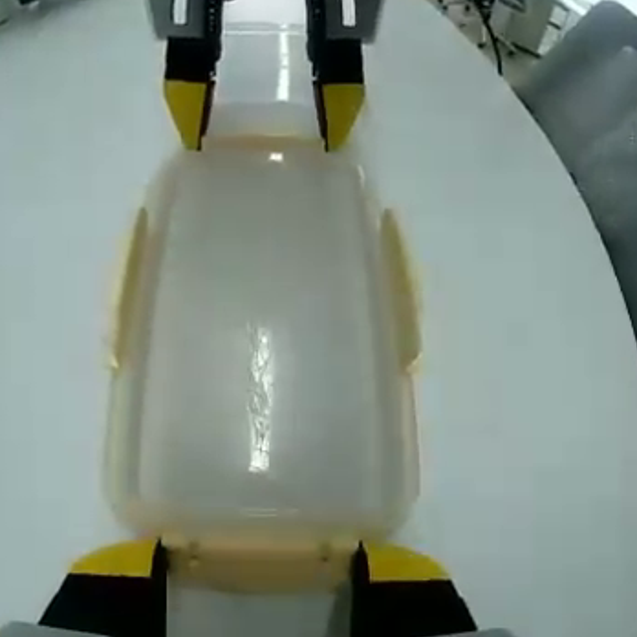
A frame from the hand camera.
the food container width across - 11.2 centimetres
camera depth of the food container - 12.4 centimetres
